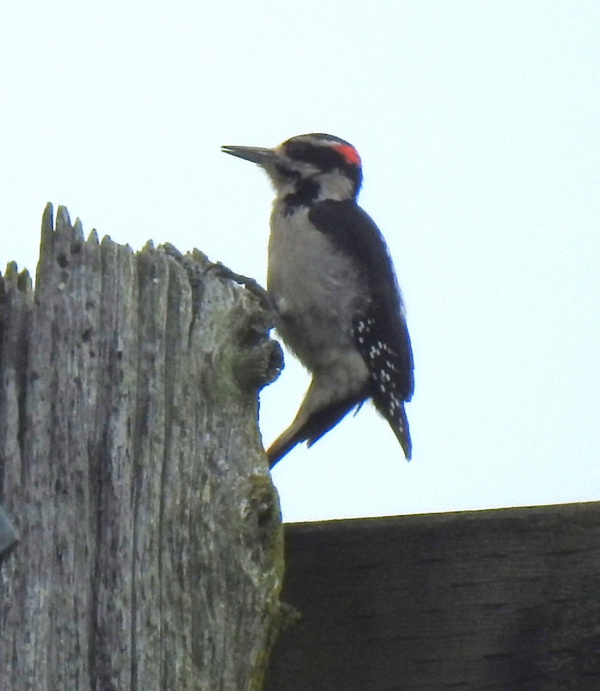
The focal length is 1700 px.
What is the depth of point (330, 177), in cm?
87.5
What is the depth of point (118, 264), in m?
0.452
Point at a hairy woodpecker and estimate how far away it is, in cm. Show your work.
Location: (332, 289)
Edges: (302, 137), (407, 457)
Apparent size = √((407 - 302)² + (457 - 137)²) = 337 px
Actual size ≈ 16.0 cm
Depth = focal length · actual size / apparent size = 1700 · 16.0 / 337 = 80.7 cm
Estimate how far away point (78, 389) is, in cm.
44.5
